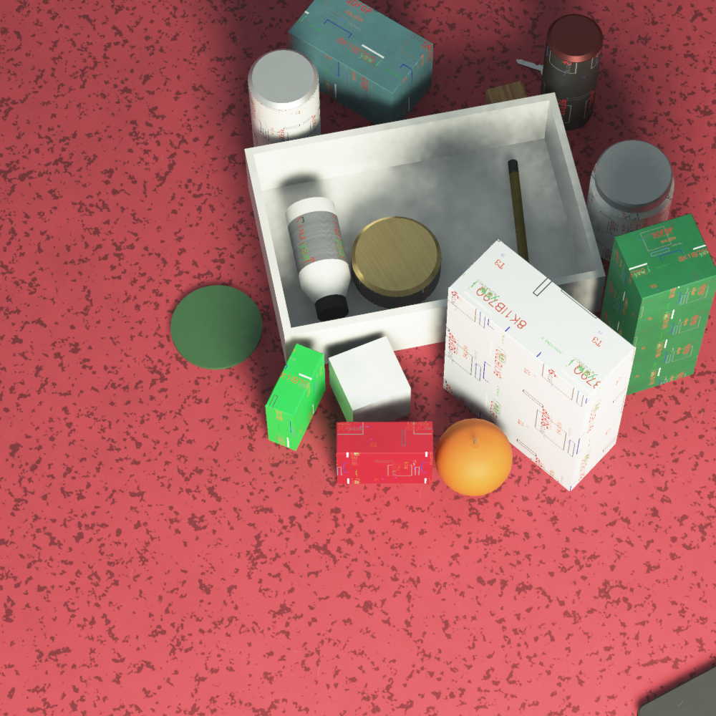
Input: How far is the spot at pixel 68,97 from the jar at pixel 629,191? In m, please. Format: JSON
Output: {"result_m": 0.57}
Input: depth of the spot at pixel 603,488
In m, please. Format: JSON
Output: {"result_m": 2.32}
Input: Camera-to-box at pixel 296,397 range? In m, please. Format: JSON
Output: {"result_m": 2.27}
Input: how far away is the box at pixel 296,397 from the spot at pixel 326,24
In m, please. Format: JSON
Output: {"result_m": 0.39}
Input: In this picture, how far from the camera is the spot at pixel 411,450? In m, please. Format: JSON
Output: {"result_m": 2.26}
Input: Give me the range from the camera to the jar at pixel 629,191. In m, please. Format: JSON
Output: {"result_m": 2.31}
